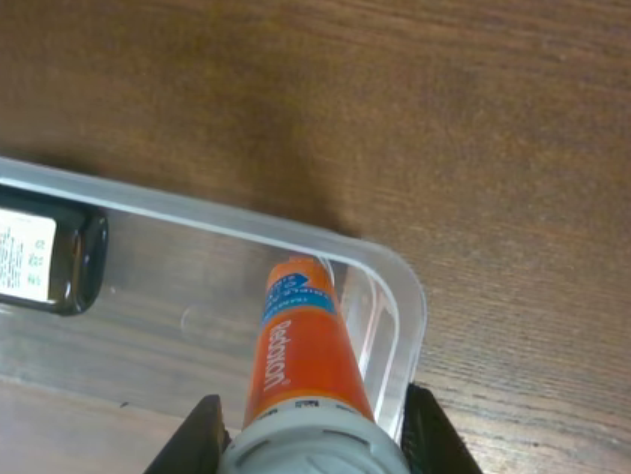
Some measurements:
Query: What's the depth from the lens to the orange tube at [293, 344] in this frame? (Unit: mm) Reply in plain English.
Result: The depth of the orange tube at [293, 344] is 106 millimetres.
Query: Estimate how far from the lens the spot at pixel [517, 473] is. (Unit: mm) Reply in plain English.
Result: Looking through the camera, the spot at pixel [517, 473] is about 245 millimetres away.
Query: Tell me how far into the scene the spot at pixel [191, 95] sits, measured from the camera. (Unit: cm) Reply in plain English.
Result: The depth of the spot at pixel [191, 95] is 22.1 centimetres.
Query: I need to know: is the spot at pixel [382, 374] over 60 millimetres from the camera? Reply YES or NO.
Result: YES
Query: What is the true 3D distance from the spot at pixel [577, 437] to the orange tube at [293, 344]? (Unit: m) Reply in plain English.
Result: A string stretched from the spot at pixel [577, 437] to the orange tube at [293, 344] would measure 0.203 metres.
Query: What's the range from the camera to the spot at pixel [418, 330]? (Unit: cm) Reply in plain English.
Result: Along the camera's viewing axis, the spot at pixel [418, 330] is 13.1 centimetres out.
